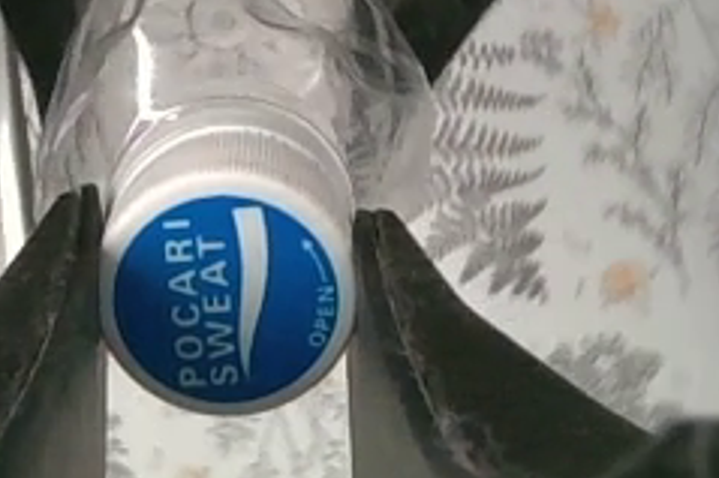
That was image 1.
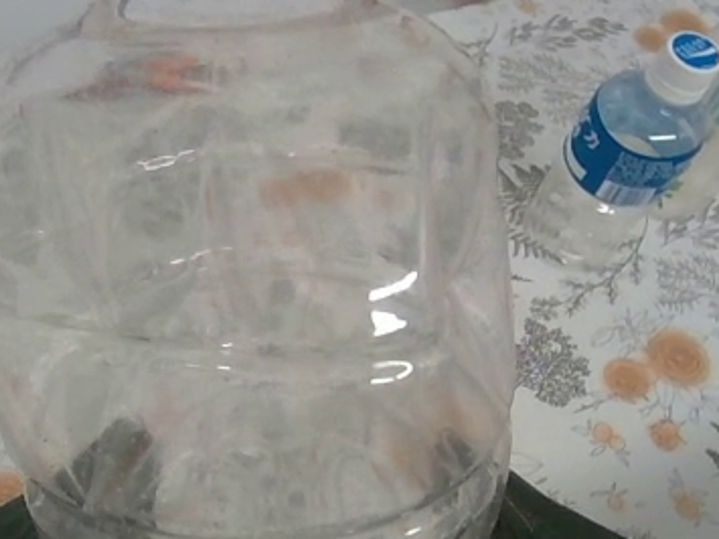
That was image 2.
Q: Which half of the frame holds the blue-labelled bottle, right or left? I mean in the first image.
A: left
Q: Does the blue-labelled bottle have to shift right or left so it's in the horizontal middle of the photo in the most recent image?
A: left
